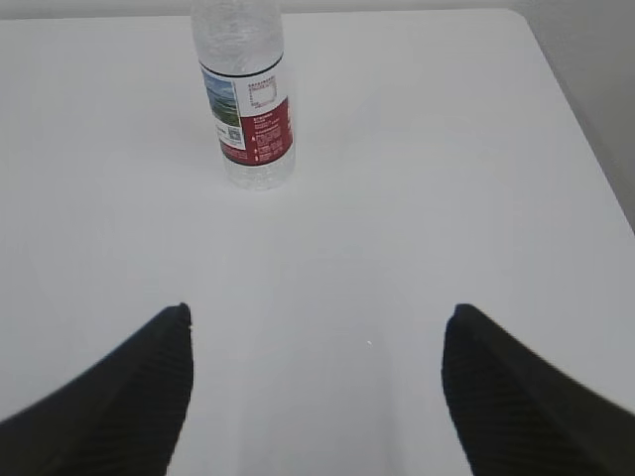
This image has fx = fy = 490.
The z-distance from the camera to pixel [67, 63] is 53.4 centimetres.
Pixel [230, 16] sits 31.8 centimetres from the camera.
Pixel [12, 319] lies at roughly 35.5 centimetres from the camera.
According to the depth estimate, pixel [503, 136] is 47.1 centimetres from the camera.
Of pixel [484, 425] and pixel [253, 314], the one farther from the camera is pixel [253, 314].
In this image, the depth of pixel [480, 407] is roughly 9.5 centimetres.
